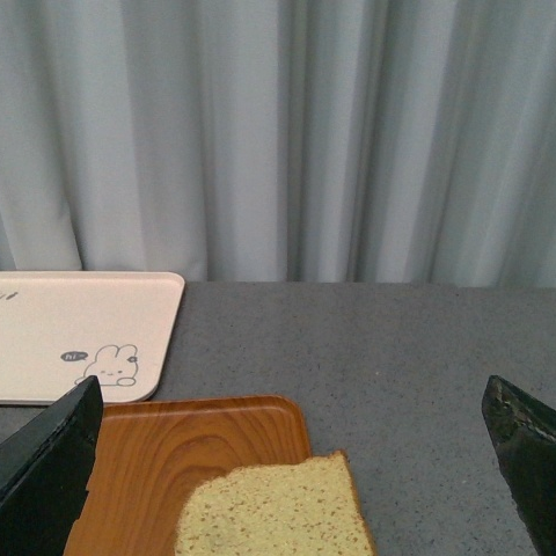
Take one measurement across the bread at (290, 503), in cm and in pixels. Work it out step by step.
Actual span ~ 13.5 cm
Edges: (185, 503), (358, 503)
Span in the image = 358 - 185 = 173 px
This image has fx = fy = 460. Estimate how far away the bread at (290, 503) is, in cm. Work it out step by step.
Depth = focal length * actual span / span in the image = 460 * 13.5 / 173 = 35.9 cm
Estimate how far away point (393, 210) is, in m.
0.659
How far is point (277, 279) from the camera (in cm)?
70.6
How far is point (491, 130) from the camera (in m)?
0.609
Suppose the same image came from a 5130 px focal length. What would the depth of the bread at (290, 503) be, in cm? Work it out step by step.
Depth = focal length * actual span / span in the image = 5130 * 13.5 / 173 = 400.3 cm
